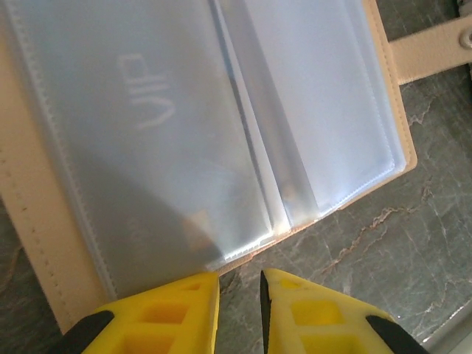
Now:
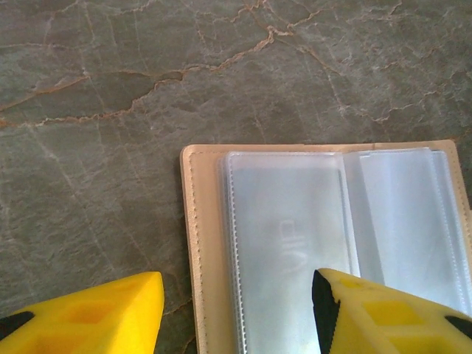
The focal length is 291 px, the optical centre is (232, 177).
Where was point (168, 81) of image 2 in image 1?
out of view
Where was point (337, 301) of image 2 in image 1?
on the gripper
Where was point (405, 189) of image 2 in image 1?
[307, 16]
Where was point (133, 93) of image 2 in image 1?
out of view
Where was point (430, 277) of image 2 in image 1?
[348, 122]
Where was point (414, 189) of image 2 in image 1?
[319, 18]
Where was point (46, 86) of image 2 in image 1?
out of view
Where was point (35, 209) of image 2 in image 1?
out of view
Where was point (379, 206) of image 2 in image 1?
[274, 39]
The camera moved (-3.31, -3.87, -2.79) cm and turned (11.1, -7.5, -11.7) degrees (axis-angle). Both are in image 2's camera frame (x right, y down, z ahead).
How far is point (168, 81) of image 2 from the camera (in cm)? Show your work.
Match in image 1: out of view, so can't triangulate
Depth by eye ≈ 12.0 cm
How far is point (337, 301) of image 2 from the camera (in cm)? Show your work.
Match in image 1: it moves with the camera, so can't triangulate
Depth by eye ≈ 6.9 cm
